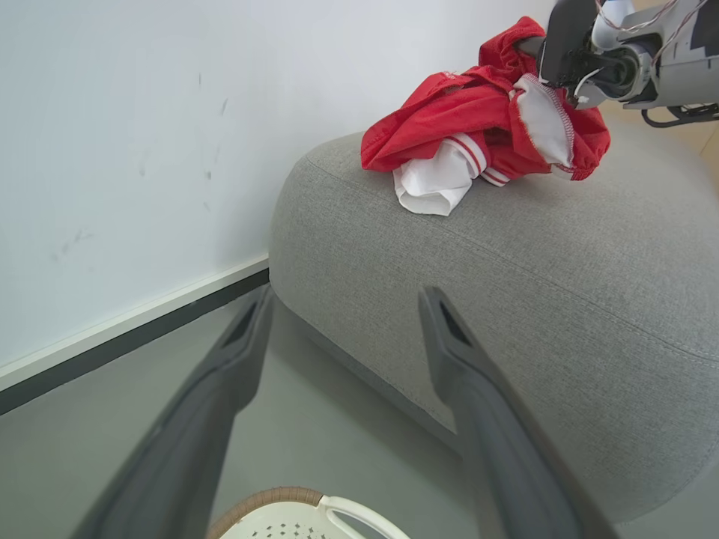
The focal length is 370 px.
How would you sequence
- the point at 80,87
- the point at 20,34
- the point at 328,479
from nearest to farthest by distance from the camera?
the point at 20,34 → the point at 80,87 → the point at 328,479

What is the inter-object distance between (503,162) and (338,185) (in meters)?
0.184

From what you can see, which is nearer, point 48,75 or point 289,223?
point 48,75

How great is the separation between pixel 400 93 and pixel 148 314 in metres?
0.648

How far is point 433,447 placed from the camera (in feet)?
1.694

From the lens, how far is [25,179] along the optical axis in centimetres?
34.3

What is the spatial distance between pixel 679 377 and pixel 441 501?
31.3 centimetres

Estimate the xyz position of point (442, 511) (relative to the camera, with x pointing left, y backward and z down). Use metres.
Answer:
(-0.107, -0.446, 0.311)

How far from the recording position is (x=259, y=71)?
503 mm

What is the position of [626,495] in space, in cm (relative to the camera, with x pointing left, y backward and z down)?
(-25.7, -33.2, 21.7)

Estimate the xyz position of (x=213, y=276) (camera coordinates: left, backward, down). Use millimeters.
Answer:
(249, -605, 12)

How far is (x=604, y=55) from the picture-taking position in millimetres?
316

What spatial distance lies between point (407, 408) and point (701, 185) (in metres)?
0.622

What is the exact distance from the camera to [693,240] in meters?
0.400

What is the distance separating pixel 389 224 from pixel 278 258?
18.5cm

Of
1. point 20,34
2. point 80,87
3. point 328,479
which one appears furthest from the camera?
point 328,479

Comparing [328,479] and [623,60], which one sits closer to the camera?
[623,60]

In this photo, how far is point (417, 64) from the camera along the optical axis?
776 millimetres

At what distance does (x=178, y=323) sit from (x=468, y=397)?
60.3 cm

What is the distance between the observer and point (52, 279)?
1.324ft

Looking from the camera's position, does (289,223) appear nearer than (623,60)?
No

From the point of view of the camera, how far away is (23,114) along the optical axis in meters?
0.321

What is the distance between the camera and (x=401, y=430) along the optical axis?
529 mm
